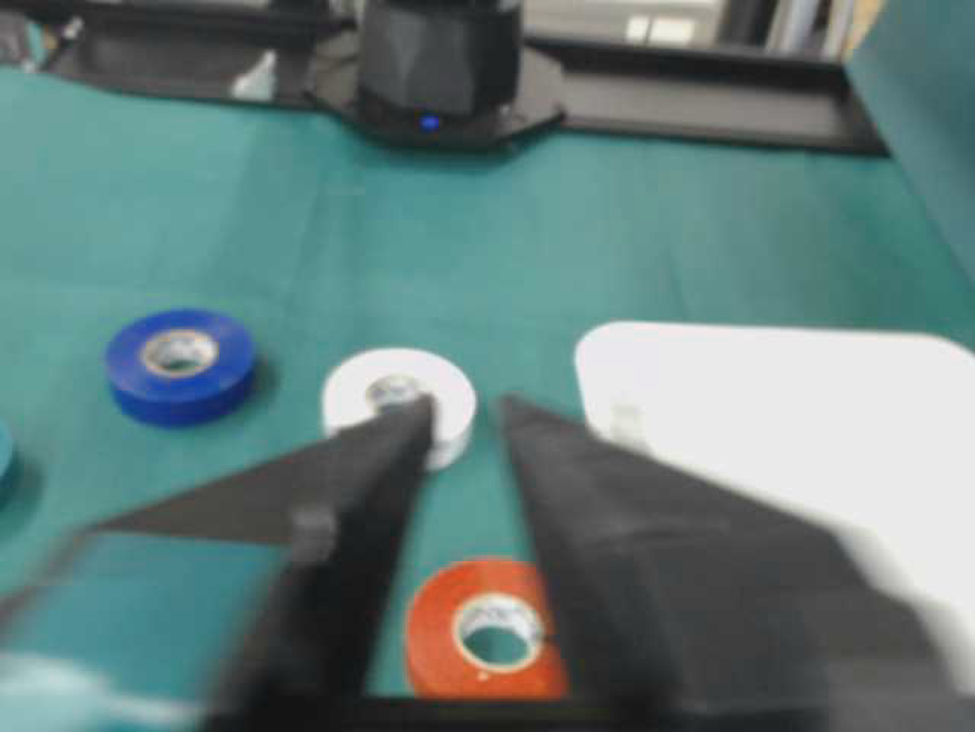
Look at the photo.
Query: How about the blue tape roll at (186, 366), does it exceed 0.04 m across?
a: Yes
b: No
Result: a
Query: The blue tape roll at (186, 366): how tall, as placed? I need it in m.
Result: 0.019 m
